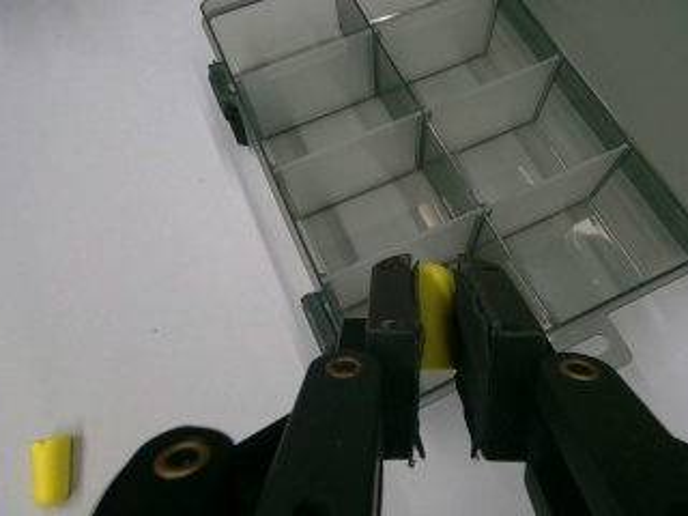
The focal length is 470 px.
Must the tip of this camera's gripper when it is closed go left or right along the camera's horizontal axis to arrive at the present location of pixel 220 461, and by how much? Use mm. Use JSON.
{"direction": "left", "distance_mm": 33}

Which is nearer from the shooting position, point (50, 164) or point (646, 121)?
point (646, 121)

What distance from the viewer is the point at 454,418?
7.07 inches

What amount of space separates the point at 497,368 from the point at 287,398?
0.449ft

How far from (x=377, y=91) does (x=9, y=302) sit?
195 millimetres

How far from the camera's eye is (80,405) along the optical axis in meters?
0.200

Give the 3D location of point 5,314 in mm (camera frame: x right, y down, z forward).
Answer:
(-148, 25, 219)

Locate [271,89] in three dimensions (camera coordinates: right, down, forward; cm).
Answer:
(-3.1, -7.4, 20.8)

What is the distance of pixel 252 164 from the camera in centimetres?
23.3

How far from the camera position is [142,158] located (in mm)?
242

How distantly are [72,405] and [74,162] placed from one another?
11.9cm

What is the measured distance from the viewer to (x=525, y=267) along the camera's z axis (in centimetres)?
19.7

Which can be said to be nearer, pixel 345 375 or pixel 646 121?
pixel 345 375

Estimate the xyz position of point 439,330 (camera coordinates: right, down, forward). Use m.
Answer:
(0.019, 0.014, 0.090)

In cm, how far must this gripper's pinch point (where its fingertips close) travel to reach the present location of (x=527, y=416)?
4.7

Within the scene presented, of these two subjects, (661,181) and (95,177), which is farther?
(95,177)

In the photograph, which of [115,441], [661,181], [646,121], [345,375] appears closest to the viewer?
[345,375]

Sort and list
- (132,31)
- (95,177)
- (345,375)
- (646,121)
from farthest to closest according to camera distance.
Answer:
(132,31), (95,177), (646,121), (345,375)

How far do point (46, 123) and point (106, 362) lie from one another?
0.136 meters

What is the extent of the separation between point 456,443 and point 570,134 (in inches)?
6.02

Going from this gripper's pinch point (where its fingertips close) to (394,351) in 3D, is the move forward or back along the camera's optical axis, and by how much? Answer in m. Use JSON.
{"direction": "back", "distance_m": 0.041}

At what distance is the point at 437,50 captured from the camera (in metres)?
0.225

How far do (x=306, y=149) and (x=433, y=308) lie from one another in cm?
15.8

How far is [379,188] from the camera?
0.716 feet

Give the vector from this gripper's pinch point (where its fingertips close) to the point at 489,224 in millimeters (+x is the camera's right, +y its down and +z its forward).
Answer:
(33, -18, 52)

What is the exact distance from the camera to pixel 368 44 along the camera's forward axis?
0.674 feet

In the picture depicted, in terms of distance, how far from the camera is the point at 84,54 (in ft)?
0.893
